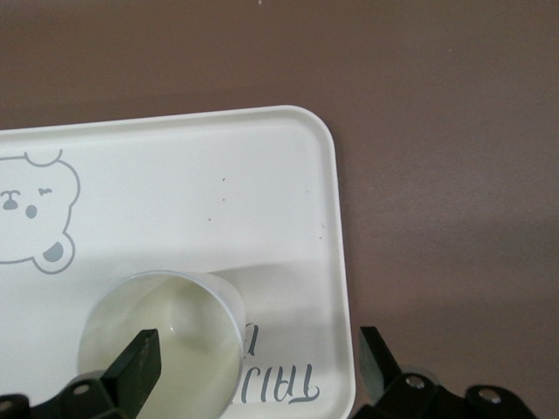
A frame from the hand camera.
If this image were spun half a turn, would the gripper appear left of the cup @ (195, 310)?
yes
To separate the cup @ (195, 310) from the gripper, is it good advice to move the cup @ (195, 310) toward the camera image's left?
yes
